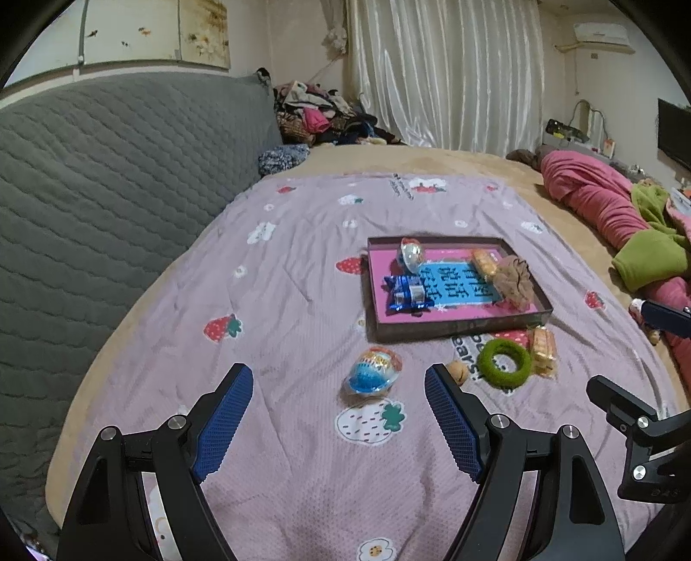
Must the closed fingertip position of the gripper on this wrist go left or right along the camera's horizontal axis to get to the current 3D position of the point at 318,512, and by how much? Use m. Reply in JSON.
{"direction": "left", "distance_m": 0.021}

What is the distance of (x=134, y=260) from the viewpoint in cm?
46.4

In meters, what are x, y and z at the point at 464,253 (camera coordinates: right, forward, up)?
(0.257, 0.512, 0.086)

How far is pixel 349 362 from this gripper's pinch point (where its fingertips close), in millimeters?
215

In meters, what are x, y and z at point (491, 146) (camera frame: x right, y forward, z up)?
(1.648, 2.244, 1.624)

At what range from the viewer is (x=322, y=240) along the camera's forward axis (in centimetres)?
56.8

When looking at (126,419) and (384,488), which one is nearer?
(384,488)

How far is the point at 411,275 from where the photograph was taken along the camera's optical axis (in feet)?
1.535

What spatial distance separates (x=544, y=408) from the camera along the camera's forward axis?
0.239 meters

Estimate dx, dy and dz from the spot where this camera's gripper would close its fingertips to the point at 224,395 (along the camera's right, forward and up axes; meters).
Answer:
(-0.043, -0.043, -0.003)

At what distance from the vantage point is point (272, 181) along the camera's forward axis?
0.913 m

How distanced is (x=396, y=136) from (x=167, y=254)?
89.50 inches

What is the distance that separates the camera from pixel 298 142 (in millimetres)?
1559

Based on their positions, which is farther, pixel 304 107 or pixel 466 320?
pixel 304 107

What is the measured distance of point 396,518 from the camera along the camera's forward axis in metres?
0.183

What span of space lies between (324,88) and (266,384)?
272.0cm

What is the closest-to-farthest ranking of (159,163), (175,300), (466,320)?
(466,320), (175,300), (159,163)

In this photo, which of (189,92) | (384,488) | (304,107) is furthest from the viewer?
(304,107)

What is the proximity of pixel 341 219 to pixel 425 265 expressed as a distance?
247mm

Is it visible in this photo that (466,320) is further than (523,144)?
No

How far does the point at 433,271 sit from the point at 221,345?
385 millimetres

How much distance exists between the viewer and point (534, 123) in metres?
1.985

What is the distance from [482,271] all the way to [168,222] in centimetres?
74.7

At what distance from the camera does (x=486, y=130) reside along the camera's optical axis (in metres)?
2.134

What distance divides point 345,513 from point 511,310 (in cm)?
38.6

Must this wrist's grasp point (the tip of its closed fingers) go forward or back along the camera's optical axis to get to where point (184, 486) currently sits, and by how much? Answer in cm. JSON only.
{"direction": "back", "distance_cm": 8.4}

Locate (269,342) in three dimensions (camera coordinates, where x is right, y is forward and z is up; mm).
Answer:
(-100, 363, -67)
